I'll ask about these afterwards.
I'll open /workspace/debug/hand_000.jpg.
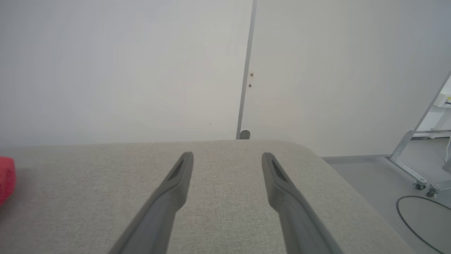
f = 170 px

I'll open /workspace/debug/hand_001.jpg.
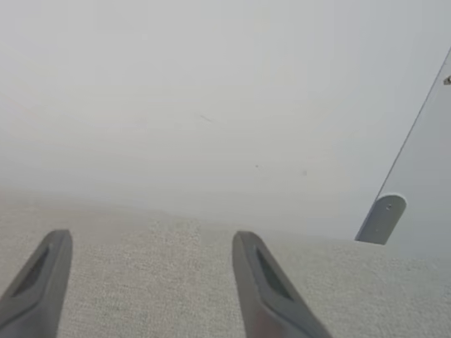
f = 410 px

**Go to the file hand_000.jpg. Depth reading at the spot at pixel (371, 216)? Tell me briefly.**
I'd say 10.5 inches.

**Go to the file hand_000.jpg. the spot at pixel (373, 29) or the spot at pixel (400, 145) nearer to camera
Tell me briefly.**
The spot at pixel (373, 29) is in front.

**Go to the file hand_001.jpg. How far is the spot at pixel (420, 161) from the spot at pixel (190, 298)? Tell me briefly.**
About 15.7 inches.

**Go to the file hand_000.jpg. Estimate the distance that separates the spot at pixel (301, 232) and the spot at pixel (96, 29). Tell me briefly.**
It comes to 22.3 inches.

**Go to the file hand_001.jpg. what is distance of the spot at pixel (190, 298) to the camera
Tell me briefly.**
It's 12.3 inches away.

